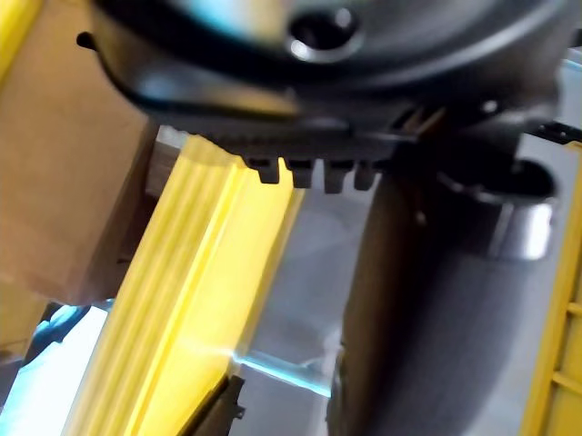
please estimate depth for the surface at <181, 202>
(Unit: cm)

18.4cm

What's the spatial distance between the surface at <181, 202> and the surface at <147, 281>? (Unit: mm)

58mm

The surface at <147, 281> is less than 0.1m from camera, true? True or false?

false

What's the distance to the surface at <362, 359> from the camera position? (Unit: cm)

6.3cm

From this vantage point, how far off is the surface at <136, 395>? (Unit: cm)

18.1cm

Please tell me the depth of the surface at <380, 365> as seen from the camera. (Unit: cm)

5.8cm

